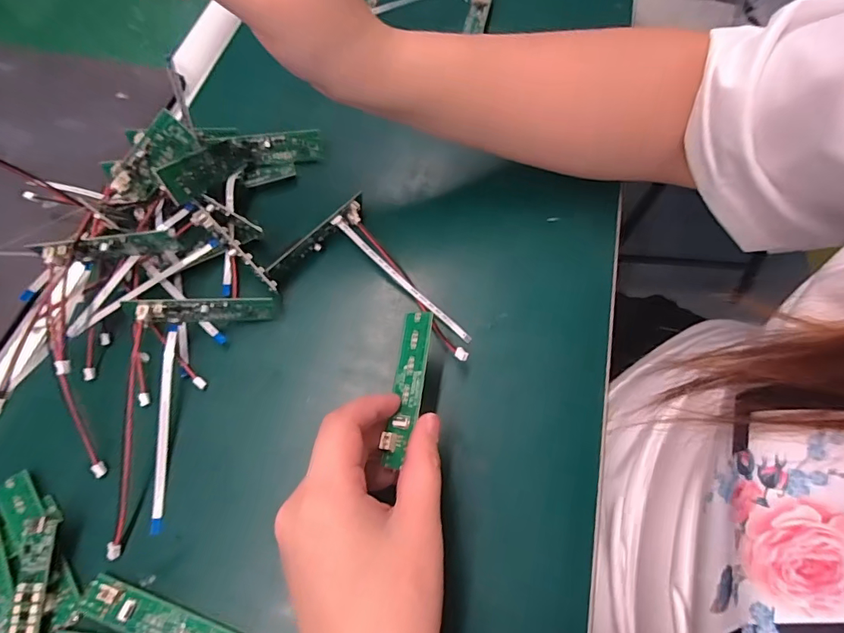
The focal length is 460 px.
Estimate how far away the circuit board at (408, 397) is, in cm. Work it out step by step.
Opposite edges: (423, 311), (391, 469)
Physical size ≈ 8.5 cm
Apparent size = sqrt((423 - 391)^2 + (469 - 311)^2) = 161 px
Depth = focal length * physical size / apparent size = 460 * 8.5 / 161 = 24.3 cm
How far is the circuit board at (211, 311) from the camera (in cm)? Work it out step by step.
Opposite edges: (127, 312), (280, 309)
Physical size ≈ 9.2 cm
Apparent size = sqrt((280 - 127)^2 + (312 - 309)^2) = 153 px
Depth = focal length * physical size / apparent size = 460 * 9.2 / 153 = 27.7 cm
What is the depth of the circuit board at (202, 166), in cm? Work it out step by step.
Opposite edges: (167, 191), (243, 147)
Physical size ≈ 5.8 cm
Apparent size = sqrt((243 - 167)^2 + (191 - 147)^2) = 88 px
Depth = focal length * physical size / apparent size = 460 * 5.8 / 88 = 30.3 cm
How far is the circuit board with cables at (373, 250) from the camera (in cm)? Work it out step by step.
Opposite edges: (344, 203), (465, 361)
Physical size ≈ 12.6 cm
Apparent size = sqrt((465 - 344)^2 + (361 - 203)^2) = 199 px
Depth = focal length * physical size / apparent size = 460 * 12.6 / 199 = 29.1 cm
